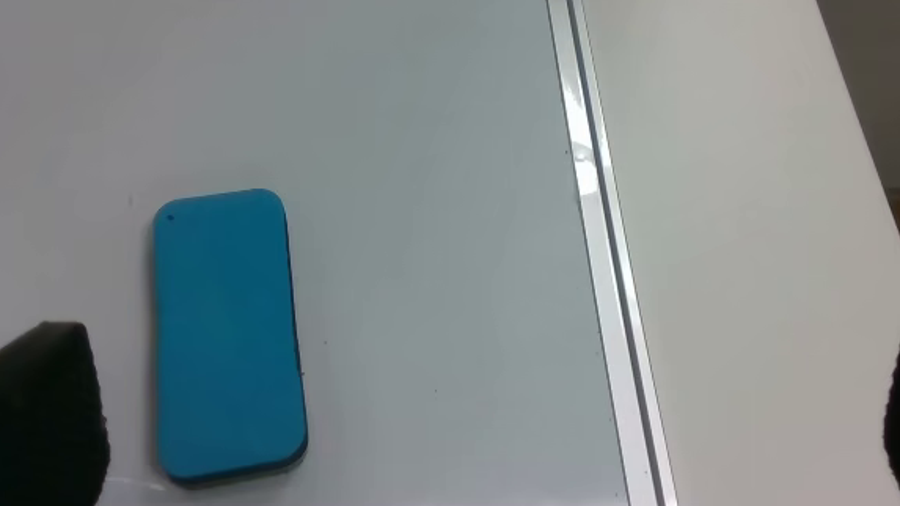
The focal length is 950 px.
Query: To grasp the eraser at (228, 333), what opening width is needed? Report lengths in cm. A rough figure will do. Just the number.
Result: 6
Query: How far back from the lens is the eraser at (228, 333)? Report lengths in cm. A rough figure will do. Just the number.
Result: 38
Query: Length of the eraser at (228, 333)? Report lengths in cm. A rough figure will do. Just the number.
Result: 12
